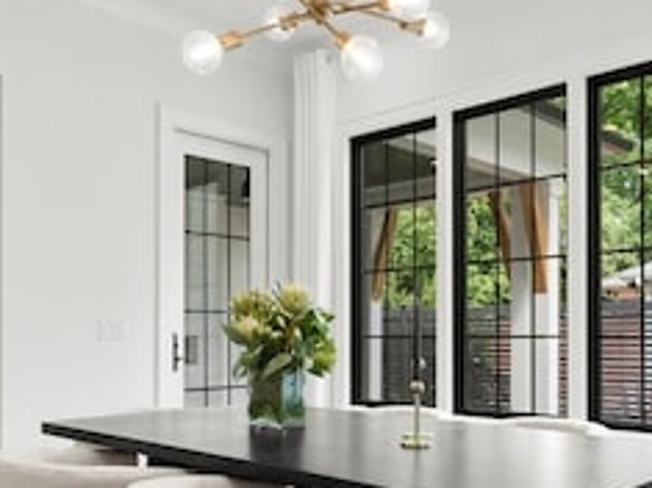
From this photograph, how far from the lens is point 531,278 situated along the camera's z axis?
4.16 m

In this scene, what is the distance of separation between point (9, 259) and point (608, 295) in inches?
120

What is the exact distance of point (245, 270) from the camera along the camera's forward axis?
5310mm

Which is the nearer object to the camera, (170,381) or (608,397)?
(608,397)

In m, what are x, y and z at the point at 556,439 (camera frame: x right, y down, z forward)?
(0.66, 0.56, 2.13)

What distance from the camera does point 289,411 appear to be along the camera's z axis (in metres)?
2.38

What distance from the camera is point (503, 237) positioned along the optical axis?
4310 millimetres

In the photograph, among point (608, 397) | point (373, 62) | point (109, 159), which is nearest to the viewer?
point (373, 62)

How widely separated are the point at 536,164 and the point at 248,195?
2.02m

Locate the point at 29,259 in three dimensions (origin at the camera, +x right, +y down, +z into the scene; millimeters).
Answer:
(-1535, 106, 4236)

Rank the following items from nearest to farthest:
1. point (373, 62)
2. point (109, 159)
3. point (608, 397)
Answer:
point (373, 62) < point (608, 397) < point (109, 159)

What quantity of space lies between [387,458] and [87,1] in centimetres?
360

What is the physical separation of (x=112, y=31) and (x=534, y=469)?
3.86 metres

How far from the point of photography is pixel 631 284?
12.0ft

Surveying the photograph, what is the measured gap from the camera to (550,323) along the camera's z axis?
160 inches

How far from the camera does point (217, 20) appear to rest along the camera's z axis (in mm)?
4956

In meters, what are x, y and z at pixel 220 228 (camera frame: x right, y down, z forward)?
(-0.67, -0.07, 5.20)

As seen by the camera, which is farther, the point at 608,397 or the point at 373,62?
the point at 608,397

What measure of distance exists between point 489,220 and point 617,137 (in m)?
0.86

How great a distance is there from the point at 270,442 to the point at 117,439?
1.44 ft

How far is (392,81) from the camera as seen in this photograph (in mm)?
4841

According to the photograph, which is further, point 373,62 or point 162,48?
point 162,48

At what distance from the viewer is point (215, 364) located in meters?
5.10
